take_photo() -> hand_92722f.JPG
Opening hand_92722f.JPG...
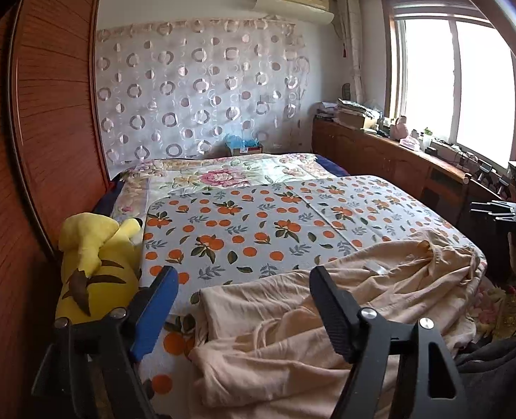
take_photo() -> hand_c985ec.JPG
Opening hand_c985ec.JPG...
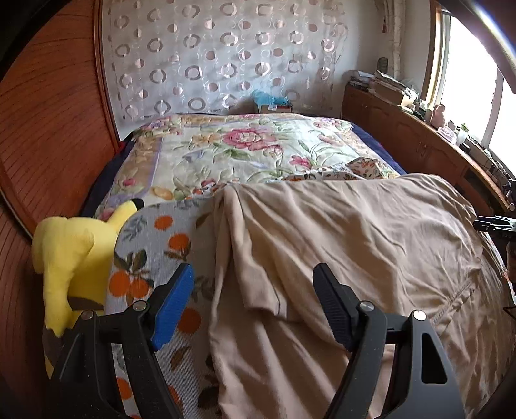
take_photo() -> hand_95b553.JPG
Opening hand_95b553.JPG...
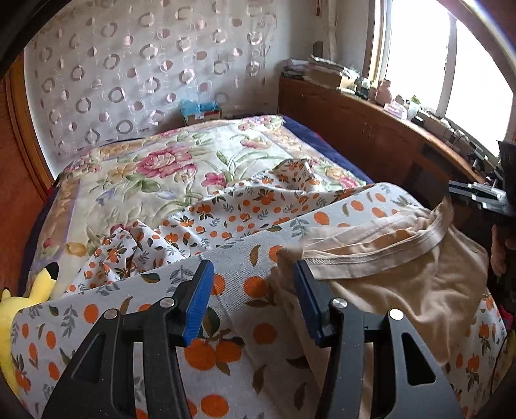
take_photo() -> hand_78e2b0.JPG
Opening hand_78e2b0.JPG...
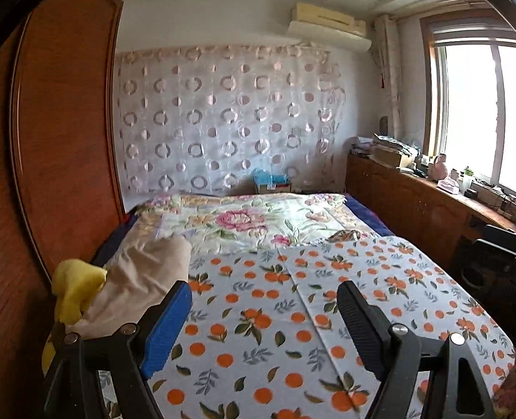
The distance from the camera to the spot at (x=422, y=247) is 1.26 metres.
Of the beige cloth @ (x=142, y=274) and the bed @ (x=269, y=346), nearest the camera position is the bed.
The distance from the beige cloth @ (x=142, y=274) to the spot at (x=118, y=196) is 1.02 metres.
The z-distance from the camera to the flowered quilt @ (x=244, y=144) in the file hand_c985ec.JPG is 0.84 metres.
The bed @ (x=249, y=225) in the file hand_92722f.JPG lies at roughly 0.36 metres from the camera.
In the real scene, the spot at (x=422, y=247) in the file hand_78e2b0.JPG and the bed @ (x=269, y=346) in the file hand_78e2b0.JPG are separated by 1.54 metres, point to point.
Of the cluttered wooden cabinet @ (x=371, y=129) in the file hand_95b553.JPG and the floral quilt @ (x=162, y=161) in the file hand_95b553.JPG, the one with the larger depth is the cluttered wooden cabinet.
